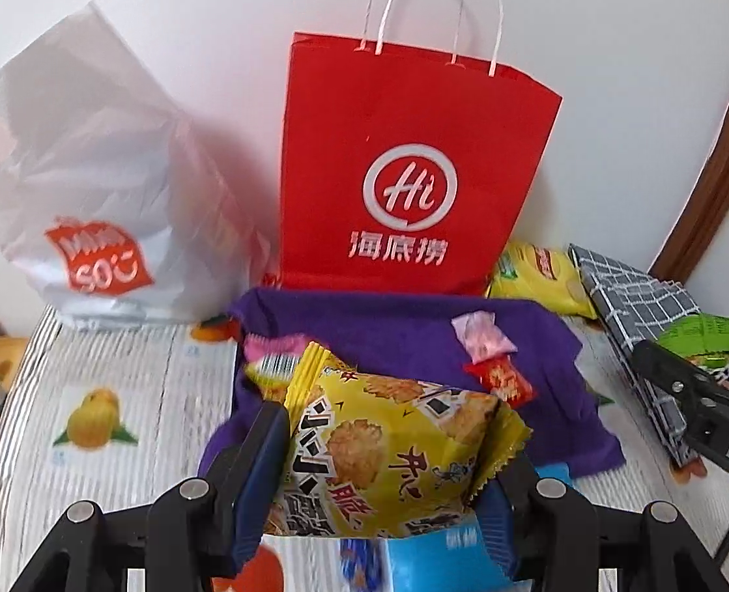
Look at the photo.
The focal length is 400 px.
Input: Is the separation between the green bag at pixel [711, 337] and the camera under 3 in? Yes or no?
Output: no
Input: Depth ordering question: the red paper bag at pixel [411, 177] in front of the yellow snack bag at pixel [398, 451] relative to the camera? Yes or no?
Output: no
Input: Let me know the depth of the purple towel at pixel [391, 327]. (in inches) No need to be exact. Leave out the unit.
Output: 17
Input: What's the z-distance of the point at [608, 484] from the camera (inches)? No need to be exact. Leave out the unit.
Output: 12
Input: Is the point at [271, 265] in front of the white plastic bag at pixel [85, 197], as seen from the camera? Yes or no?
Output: no
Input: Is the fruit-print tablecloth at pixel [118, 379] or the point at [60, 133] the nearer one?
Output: point at [60, 133]
